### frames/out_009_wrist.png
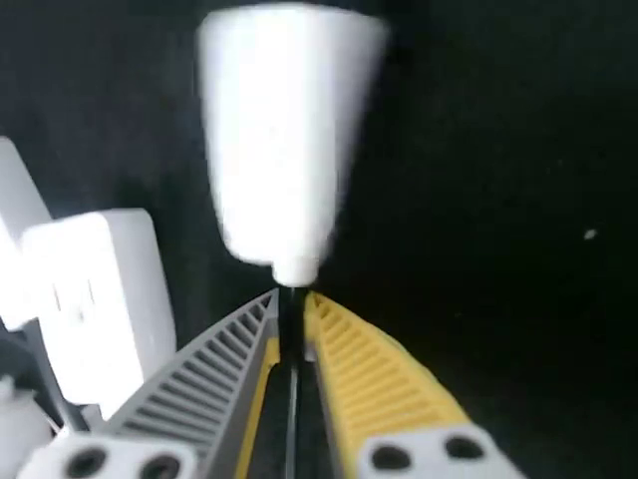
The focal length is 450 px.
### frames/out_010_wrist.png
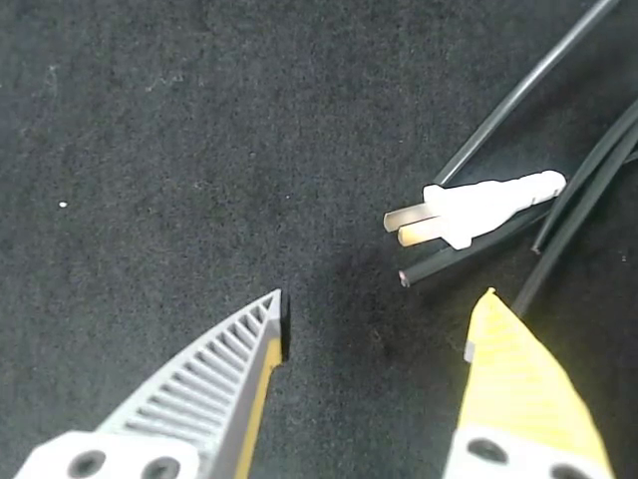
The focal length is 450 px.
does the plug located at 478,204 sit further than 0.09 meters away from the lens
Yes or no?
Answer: yes
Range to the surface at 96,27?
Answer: about 0.160 meters
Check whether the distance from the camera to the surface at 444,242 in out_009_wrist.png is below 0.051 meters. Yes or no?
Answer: no
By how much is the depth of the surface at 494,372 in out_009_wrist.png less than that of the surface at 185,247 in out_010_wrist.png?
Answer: 0.052 meters
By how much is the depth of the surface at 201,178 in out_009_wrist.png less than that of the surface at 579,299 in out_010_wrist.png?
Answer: 0.025 meters
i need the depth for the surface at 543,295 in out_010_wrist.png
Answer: about 0.141 meters
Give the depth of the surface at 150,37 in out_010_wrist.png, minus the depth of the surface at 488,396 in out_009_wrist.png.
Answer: 0.055 meters
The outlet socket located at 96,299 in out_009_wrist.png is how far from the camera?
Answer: about 0.106 meters
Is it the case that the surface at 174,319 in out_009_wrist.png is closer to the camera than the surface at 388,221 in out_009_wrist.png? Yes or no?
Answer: no
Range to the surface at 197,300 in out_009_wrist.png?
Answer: about 0.121 meters
